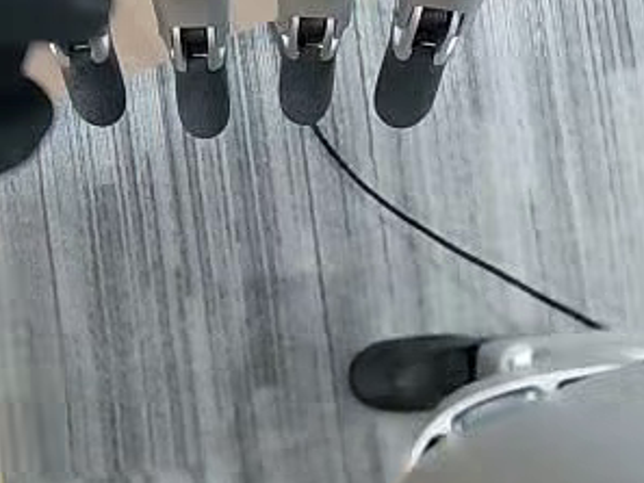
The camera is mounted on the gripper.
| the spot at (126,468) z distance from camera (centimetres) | 63.8 |
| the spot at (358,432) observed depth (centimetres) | 64.4 |
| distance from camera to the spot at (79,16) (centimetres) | 6.4 |
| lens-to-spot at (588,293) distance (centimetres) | 65.5 |
